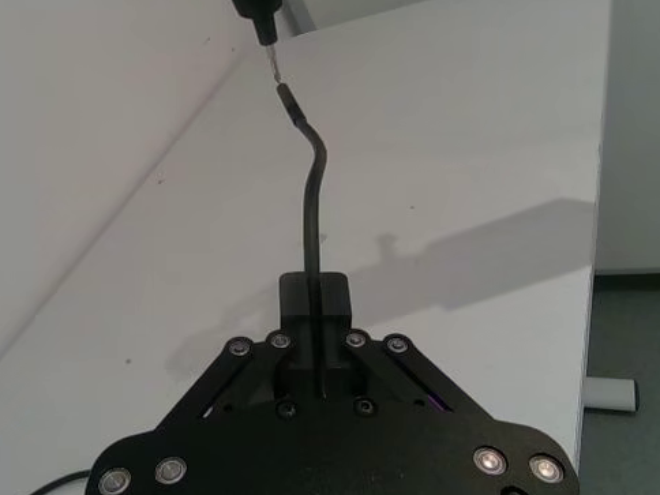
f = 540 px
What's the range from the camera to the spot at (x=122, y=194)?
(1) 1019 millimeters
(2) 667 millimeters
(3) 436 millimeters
(2)
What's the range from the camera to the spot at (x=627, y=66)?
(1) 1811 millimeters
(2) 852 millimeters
(2)
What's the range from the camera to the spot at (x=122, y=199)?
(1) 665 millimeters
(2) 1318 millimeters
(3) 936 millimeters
(1)
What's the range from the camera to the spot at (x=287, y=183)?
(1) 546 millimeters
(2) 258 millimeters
(1)
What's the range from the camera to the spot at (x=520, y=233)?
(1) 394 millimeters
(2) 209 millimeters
(1)
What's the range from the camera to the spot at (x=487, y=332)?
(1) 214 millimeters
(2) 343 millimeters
(2)
